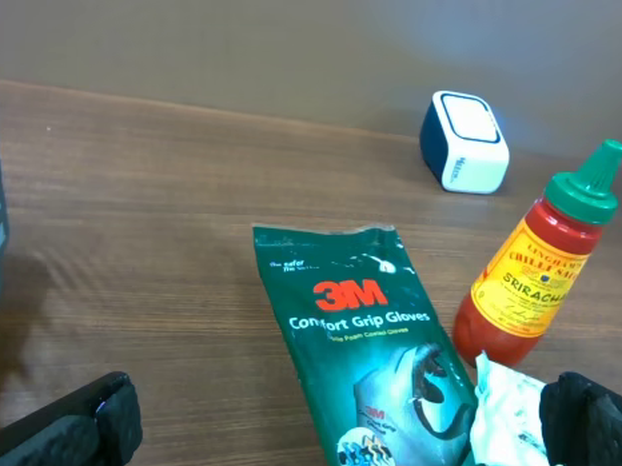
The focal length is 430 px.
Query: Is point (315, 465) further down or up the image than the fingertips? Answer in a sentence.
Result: Point (315, 465) is further down in the image.
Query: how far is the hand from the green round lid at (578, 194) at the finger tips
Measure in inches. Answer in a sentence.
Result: Right now, the green round lid at (578, 194) is 8.7 inches from the gripper tips.
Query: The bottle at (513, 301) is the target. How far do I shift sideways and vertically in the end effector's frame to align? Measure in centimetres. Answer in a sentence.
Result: Aligning the claw with the bottle at (513, 301) in the tool frame takes 11.4 centimetres to the right and 9.5 centimetres down.
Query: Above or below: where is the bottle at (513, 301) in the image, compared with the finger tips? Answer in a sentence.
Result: The bottle at (513, 301) appears above the finger tips in the image.
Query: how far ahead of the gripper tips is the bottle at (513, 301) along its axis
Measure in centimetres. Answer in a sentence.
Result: Measured along the approach axis, the fingertips are short of the bottle at (513, 301) by 17.7 centimetres.
